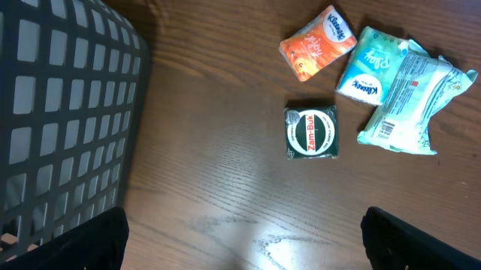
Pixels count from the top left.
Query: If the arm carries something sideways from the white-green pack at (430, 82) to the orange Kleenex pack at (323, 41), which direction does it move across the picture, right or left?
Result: Left
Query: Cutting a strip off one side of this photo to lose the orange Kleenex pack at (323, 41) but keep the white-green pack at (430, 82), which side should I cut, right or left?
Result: Left
